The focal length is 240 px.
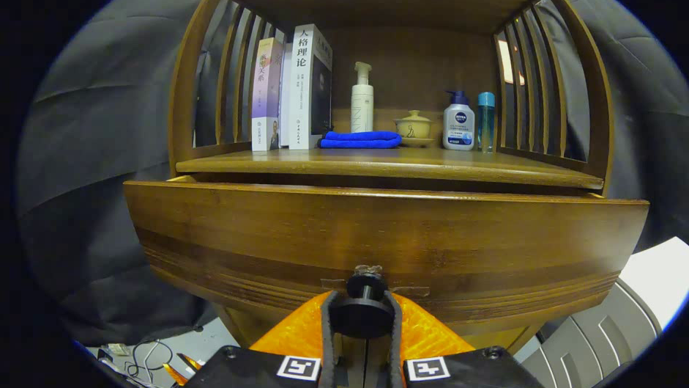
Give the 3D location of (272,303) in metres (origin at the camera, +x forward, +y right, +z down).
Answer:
(0.177, -0.063, 0.104)

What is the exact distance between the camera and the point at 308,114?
368 millimetres

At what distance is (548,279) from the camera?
4.90 inches

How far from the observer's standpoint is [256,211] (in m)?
0.154

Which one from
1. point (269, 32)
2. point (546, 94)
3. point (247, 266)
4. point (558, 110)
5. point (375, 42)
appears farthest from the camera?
point (375, 42)

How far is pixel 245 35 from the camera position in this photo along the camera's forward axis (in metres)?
0.338

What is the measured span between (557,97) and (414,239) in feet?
1.143

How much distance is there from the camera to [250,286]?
178 mm

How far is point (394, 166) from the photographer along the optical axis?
0.216 meters

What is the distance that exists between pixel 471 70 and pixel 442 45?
10.2cm

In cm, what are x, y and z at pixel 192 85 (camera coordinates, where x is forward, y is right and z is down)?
(25.5, -22.1, -17.6)

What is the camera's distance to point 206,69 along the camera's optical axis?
713mm

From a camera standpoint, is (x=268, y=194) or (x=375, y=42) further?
(x=375, y=42)

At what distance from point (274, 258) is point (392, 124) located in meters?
0.459

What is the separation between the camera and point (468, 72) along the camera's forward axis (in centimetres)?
45.0

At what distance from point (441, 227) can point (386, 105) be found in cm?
46.4

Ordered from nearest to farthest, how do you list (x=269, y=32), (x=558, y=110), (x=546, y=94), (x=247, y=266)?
(x=247, y=266)
(x=558, y=110)
(x=546, y=94)
(x=269, y=32)

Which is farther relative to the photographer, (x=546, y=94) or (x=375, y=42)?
(x=375, y=42)

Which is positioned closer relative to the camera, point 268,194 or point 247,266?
point 268,194

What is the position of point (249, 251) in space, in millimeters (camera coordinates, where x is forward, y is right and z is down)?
(167, -73, 49)

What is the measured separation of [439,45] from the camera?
44.5 centimetres

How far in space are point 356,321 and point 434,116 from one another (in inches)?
20.51

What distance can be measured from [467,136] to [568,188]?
0.851ft
